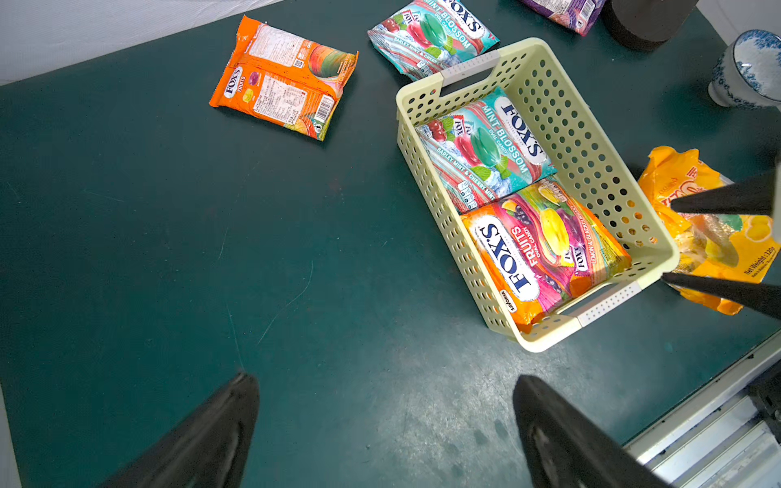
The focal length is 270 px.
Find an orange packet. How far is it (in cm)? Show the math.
Pixel: (286, 75)
Endpoints: (229, 61), (340, 98)
Apparent span = √((340 − 229)² + (98 − 61)²) = 117 px
Actual span ≈ 16.1 cm
Depth = focal length × actual span / apparent span = 270 × 16.1 / 117 = 37.2 cm
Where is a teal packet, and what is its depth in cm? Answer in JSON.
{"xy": [432, 36], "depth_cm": 40.4}
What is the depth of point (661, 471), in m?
0.318
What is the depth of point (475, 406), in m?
0.322
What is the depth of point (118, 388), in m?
0.299
